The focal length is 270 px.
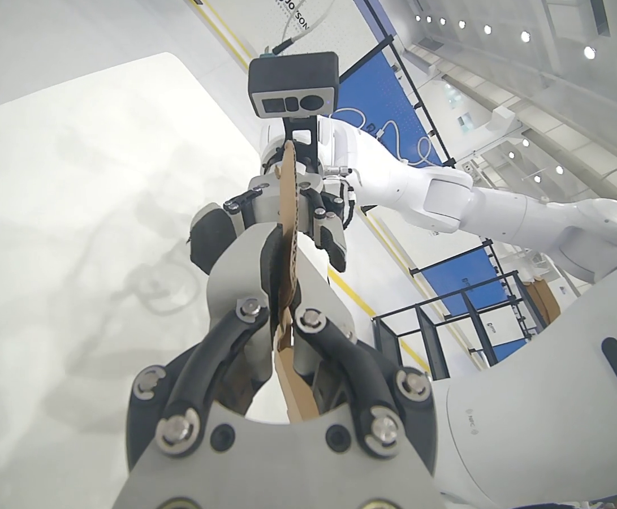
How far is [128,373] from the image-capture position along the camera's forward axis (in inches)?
9.41

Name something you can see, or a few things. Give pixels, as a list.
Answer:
- thin cardboard (294,391)

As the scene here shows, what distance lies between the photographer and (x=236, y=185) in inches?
20.40

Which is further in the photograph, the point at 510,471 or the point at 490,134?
the point at 490,134

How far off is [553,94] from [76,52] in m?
6.20

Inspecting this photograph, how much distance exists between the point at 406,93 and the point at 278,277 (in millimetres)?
3100

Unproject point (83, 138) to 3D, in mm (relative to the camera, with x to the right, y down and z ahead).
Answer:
(-265, -137, 284)

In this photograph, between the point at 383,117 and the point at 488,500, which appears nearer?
the point at 488,500

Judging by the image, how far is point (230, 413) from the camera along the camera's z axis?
62mm

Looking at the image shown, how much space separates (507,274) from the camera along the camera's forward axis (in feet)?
6.11

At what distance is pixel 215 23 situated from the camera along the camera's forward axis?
2.33 metres

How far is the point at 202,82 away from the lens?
68.86 inches

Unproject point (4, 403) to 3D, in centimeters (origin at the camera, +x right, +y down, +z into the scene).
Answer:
(-21.4, 10.7, 15.9)

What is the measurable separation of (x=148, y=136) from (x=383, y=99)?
2.82 metres

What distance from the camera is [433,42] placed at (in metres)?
5.38

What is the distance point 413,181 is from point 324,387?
16.60 inches

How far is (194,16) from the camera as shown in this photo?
208.6 centimetres

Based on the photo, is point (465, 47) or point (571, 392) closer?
point (571, 392)
